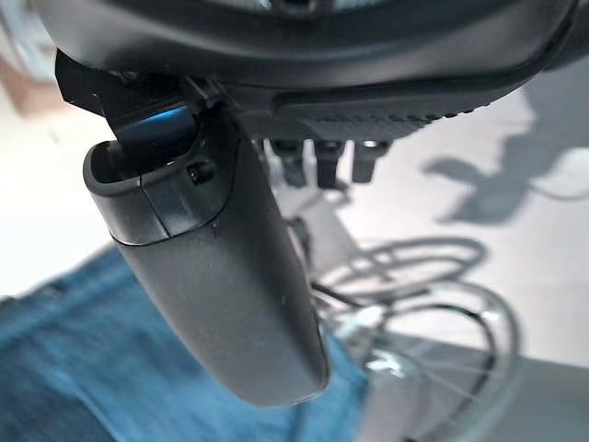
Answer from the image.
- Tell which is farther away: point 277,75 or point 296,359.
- Point 296,359.
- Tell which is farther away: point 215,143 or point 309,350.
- Point 309,350.
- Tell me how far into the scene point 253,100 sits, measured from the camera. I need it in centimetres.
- 6.2 cm.
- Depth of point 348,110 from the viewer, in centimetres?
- 6.4 cm.
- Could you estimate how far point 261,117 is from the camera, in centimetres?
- 7.5 cm.
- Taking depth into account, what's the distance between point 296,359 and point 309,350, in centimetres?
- 0.5 cm.
